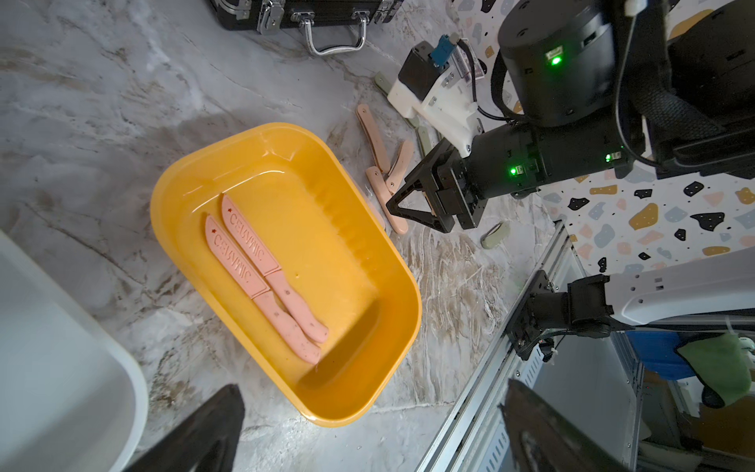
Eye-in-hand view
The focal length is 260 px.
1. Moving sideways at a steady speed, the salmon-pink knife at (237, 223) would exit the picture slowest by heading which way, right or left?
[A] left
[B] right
B
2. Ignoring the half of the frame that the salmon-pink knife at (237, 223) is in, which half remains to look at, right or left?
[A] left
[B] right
B
